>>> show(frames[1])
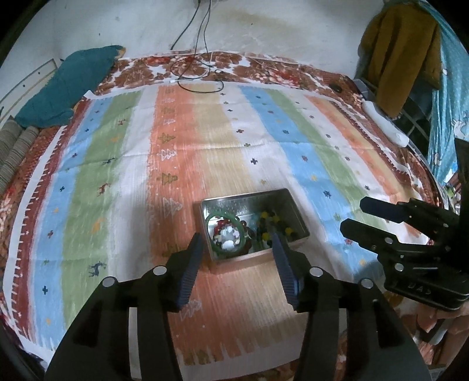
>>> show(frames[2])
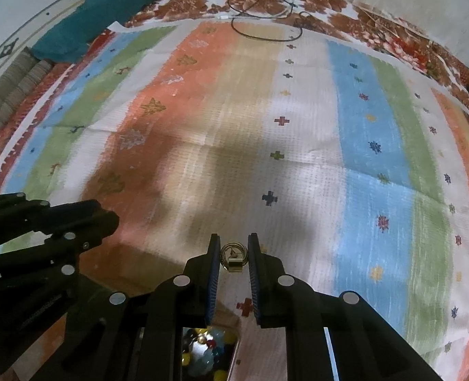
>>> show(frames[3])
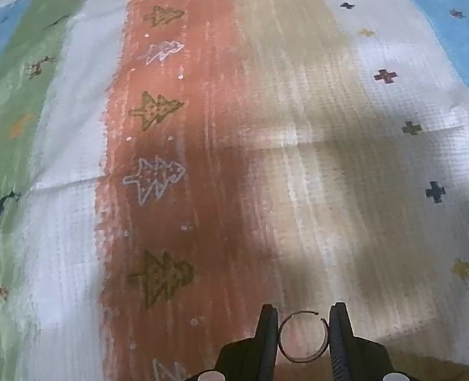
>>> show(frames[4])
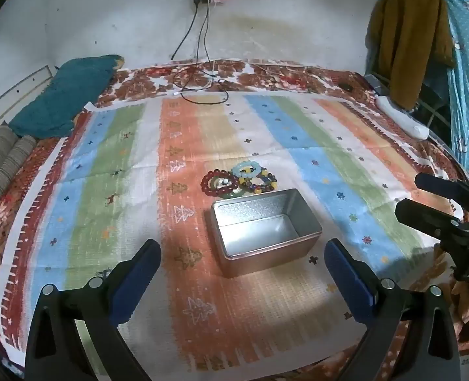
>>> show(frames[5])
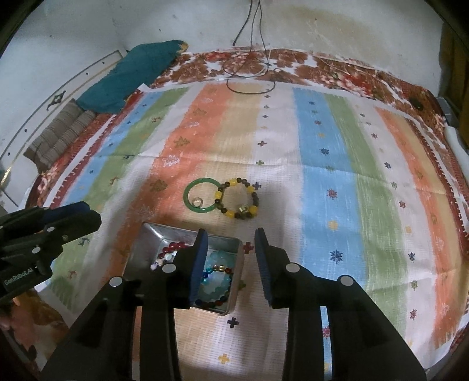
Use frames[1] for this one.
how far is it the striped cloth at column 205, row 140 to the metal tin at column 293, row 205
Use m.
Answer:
Approximately 0.260 m.
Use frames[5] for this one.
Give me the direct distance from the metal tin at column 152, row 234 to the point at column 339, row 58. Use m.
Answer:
The distance is about 1.058 m.
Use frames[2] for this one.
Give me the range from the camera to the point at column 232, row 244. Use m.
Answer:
Around 0.126 m.
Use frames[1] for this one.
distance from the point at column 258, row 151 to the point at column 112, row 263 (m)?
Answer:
roughly 0.380 m
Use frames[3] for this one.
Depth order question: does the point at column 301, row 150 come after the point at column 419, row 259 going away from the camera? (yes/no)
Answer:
yes
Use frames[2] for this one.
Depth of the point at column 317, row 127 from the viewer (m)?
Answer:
Roughly 0.259 m from the viewpoint.
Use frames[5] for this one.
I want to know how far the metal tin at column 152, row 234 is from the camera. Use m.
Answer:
The camera is 0.241 m from the metal tin at column 152, row 234.
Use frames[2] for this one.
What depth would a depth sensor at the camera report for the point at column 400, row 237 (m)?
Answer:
Depth: 0.192 m.
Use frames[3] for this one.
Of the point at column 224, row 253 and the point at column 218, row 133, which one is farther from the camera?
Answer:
The point at column 218, row 133 is more distant.
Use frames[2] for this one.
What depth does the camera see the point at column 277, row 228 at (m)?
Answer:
It's 0.206 m away.
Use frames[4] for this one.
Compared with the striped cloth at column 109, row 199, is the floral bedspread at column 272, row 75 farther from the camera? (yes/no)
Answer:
yes
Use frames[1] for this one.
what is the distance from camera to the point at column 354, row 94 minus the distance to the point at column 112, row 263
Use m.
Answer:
Roughly 0.672 m farther from the camera.
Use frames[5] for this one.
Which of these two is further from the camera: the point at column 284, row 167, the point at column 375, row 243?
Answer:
The point at column 284, row 167 is more distant.
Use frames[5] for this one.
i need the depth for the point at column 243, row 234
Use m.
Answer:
0.273 m, roughly.
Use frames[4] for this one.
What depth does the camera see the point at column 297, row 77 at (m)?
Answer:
Looks like 0.928 m.
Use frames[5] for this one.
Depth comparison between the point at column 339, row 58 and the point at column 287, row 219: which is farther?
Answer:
The point at column 339, row 58 is further away.
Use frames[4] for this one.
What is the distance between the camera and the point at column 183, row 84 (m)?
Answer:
About 0.770 m from the camera.
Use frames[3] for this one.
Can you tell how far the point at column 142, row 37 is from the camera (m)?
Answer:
I'd say 0.313 m.
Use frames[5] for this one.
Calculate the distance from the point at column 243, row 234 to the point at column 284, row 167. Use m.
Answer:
They're about 0.154 m apart.
